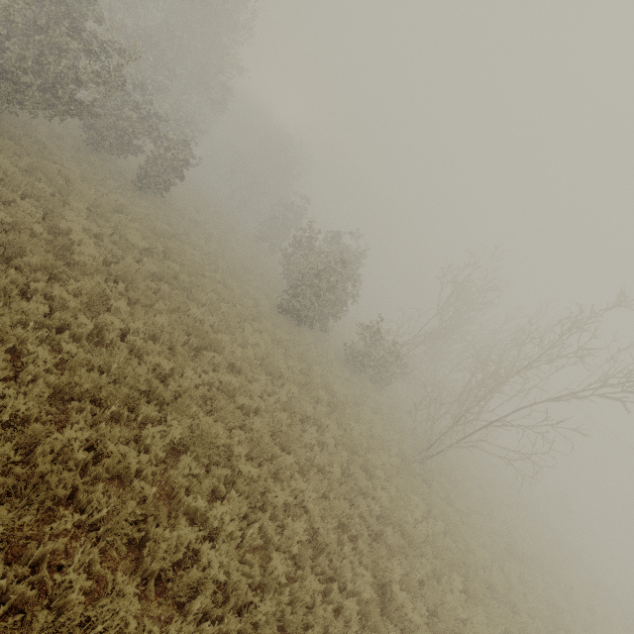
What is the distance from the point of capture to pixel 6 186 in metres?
8.65

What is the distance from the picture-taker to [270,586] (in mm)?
5133

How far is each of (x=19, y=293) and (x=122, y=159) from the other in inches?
755

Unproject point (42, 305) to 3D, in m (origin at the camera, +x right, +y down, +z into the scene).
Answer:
(-5.28, -0.22, 6.09)

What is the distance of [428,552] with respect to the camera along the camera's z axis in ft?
30.7

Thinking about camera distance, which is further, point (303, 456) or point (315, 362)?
point (315, 362)

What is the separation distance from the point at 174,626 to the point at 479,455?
33.0 m

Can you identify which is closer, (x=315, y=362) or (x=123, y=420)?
(x=123, y=420)

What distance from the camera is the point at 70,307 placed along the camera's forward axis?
6.61 meters

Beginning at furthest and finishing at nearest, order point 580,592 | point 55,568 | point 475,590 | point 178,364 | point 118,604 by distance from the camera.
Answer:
point 580,592 > point 475,590 > point 178,364 > point 55,568 > point 118,604

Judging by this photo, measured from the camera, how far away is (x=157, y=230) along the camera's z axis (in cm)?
1549

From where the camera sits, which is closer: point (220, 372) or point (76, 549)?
point (76, 549)

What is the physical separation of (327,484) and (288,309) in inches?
429

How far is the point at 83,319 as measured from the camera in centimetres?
668

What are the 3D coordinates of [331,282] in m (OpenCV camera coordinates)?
(0.80, -1.90, 17.64)

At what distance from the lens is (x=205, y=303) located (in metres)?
12.3

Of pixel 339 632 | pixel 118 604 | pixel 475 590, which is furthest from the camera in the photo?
pixel 475 590

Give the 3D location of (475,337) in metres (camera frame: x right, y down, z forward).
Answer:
(14.03, 1.80, 28.14)

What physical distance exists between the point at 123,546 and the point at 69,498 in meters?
1.09

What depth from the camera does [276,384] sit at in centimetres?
1107

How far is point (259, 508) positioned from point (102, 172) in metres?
17.0

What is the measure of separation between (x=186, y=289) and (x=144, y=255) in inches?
77.8

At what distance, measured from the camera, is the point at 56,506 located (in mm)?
4184
